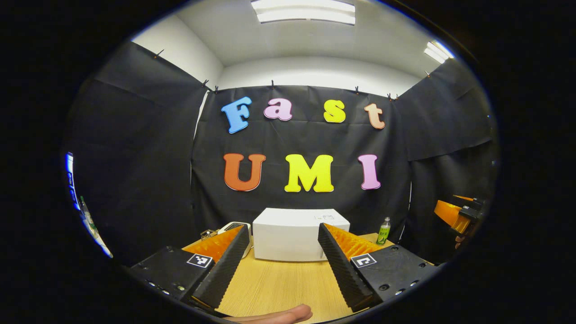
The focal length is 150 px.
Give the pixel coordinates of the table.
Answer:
(279,288)

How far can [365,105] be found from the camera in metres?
1.085

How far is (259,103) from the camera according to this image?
3.594ft

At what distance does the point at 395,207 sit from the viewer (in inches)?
33.93

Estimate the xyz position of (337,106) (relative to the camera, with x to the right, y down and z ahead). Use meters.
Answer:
(0.440, -0.557, 1.090)

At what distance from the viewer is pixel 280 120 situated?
106.7 centimetres

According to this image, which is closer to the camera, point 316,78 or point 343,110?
point 343,110

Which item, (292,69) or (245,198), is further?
(292,69)

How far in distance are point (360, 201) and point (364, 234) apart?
30.7 centimetres

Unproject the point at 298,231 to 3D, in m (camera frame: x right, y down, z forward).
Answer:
(0.047, 0.294, 0.502)

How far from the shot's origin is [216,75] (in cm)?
159.6

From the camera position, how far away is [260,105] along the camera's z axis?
1091 millimetres

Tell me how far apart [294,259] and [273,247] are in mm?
119

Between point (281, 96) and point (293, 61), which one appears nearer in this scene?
point (281, 96)

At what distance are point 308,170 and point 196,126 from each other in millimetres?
1023

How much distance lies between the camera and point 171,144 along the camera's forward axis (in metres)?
0.784

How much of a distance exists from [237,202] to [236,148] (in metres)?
0.450

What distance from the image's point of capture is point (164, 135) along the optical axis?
722 millimetres
